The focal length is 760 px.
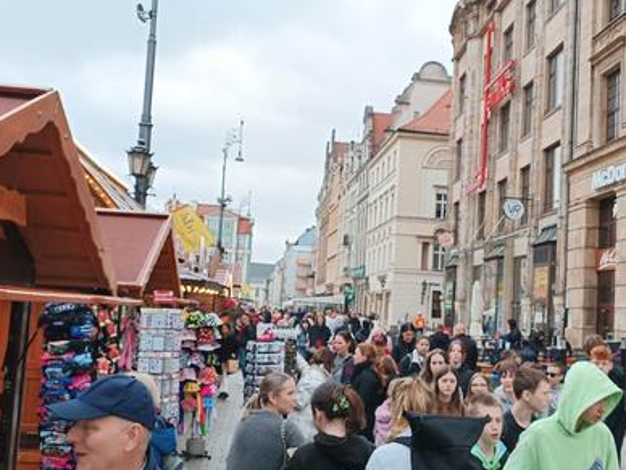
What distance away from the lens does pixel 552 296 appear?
2644 centimetres

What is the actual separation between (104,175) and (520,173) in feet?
69.1

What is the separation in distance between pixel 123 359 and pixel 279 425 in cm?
529

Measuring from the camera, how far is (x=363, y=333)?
77.2ft

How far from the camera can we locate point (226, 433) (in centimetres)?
1363

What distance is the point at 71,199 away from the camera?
467 centimetres

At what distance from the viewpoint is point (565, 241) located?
25.5 meters

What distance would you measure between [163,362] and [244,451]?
19.6 ft

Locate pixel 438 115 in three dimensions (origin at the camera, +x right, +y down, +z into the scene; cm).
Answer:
(983, -937, 5904)

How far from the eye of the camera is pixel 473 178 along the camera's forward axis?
38356mm

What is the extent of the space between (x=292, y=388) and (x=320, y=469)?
2.67 ft

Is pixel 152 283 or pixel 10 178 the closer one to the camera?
pixel 10 178

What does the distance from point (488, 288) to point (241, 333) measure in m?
15.9

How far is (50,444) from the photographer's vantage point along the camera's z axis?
24.8 feet

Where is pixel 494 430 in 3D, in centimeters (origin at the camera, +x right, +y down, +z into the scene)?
(114, 123, 469)

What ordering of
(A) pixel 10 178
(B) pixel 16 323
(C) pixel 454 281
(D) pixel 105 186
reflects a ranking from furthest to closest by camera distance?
(C) pixel 454 281 → (D) pixel 105 186 → (B) pixel 16 323 → (A) pixel 10 178

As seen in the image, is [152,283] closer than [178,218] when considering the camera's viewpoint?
Yes

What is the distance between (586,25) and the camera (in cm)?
2506

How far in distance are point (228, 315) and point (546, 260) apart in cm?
1155

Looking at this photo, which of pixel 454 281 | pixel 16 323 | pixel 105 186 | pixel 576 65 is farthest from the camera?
pixel 454 281

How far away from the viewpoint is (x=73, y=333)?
8.11 m

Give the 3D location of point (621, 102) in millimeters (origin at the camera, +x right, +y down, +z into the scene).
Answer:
(9372, -4023, 22354)
